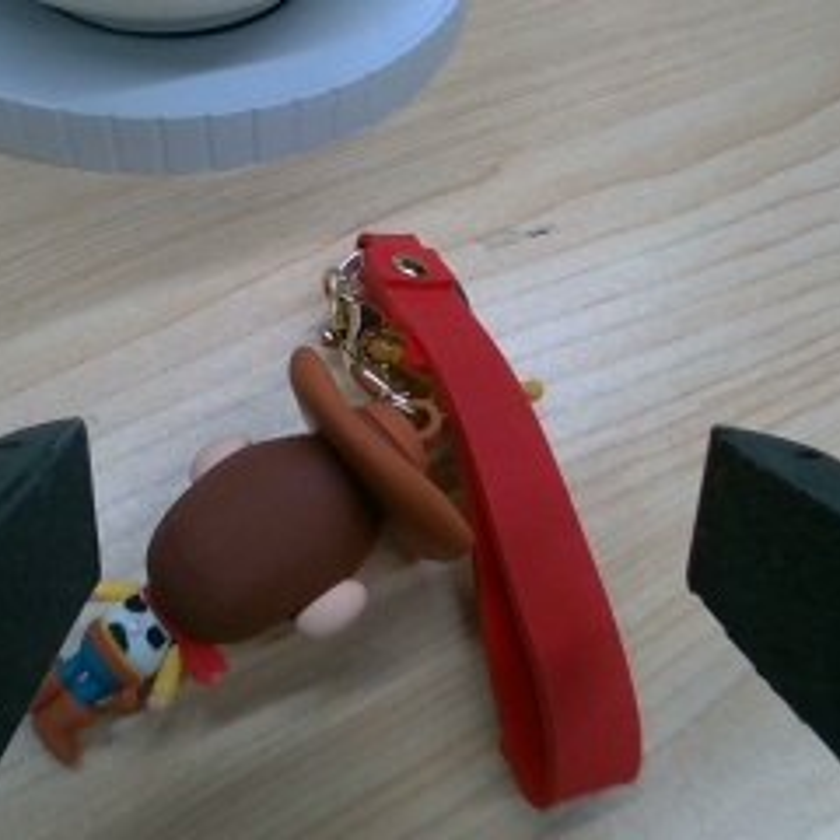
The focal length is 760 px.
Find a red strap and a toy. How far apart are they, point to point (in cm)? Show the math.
Red strap: at (554, 656), depth ≈ 10.4 cm
Toy: at (267, 533), depth ≈ 10.7 cm
Gap in the image plane ≈ 4.3 cm
Depth gap = 10.7 - 10.4 = 0.3 cm
Distance = sqrt(gap in the image plane^2 + depth gap^2) = sqrt(4.3^2 + 0.3^2) = 4.3 cm
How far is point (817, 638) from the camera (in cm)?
7.4
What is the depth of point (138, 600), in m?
0.112
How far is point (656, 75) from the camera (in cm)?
20.2
